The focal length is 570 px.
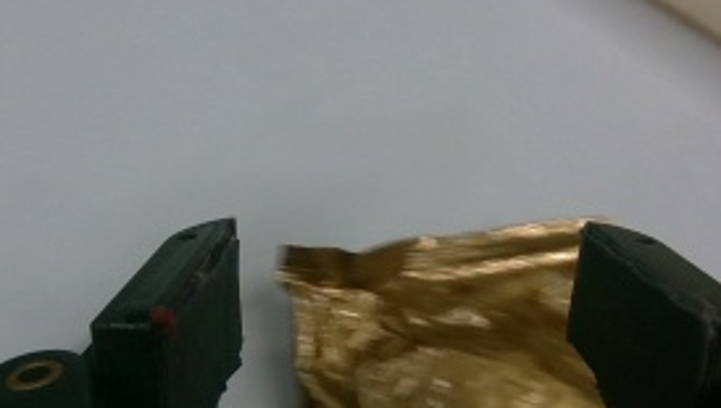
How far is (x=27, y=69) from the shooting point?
7.24 inches

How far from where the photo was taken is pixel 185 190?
16.7cm

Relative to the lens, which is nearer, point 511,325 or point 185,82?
point 511,325

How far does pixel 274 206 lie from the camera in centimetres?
16.9

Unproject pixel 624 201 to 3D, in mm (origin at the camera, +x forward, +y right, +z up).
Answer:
(193, 89, 1)

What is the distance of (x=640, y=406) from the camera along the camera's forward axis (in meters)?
0.08

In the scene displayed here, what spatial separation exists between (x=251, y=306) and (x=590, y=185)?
120 millimetres

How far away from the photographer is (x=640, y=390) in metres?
0.08

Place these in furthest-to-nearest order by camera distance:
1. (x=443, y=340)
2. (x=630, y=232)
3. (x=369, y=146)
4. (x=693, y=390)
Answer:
(x=369, y=146) > (x=443, y=340) > (x=630, y=232) > (x=693, y=390)

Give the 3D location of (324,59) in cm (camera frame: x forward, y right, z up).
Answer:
(20.9, -1.3, 5.2)

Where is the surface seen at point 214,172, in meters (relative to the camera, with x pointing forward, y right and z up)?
(0.172, -0.044, 0.009)

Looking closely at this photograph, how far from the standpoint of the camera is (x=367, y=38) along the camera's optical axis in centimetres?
22.0

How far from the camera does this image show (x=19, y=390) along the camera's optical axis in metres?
0.06

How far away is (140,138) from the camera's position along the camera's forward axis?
0.575 ft

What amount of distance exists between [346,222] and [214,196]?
0.129 ft

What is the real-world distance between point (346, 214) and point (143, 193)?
2.32 inches

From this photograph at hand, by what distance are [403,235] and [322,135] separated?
44mm

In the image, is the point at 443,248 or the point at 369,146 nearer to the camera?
the point at 443,248

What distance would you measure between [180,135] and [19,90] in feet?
0.17

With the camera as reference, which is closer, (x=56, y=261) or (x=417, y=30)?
(x=56, y=261)

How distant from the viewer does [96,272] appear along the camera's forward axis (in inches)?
5.81

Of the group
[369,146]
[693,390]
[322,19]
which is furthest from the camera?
[322,19]

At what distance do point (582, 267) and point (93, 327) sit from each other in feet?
0.25
